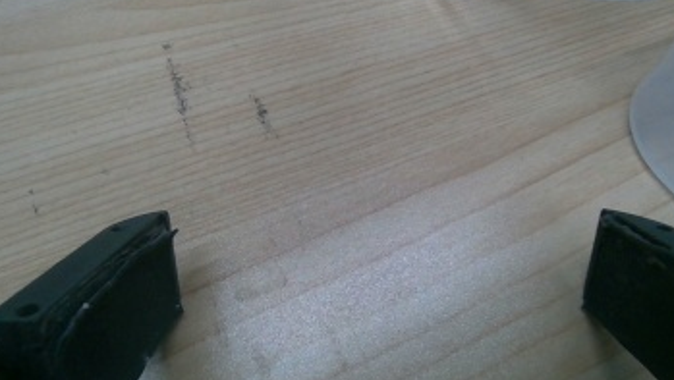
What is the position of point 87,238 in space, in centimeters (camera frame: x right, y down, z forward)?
(-6.3, 1.2, 10.4)

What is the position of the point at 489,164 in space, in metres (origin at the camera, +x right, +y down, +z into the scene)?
(0.042, -0.007, 0.114)

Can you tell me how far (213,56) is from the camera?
0.431 ft

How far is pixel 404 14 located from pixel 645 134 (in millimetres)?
81

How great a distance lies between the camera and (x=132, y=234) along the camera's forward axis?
0.243 feet

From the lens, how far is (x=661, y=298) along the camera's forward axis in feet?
0.22

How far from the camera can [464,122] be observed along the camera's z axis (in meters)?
0.12

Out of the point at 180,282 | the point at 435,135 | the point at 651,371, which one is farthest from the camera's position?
the point at 435,135

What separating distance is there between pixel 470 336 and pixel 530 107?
0.07 m

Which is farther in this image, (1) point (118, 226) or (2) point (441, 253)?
(2) point (441, 253)

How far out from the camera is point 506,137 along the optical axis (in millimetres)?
119

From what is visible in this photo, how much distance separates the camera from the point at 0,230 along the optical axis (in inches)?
4.11

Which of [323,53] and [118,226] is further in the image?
[323,53]

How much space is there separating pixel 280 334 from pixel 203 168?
0.05 m

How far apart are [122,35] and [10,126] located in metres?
0.04

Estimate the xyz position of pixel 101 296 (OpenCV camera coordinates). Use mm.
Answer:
(-36, 16, 63)

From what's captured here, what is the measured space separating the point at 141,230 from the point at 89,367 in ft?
0.08

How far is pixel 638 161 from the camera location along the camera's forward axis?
11.5cm

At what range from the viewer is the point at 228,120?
121 mm

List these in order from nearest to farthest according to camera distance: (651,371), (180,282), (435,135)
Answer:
1. (651,371)
2. (180,282)
3. (435,135)

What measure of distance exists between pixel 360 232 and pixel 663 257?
60mm

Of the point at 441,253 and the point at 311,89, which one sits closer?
the point at 441,253

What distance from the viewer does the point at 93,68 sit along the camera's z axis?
0.424 ft
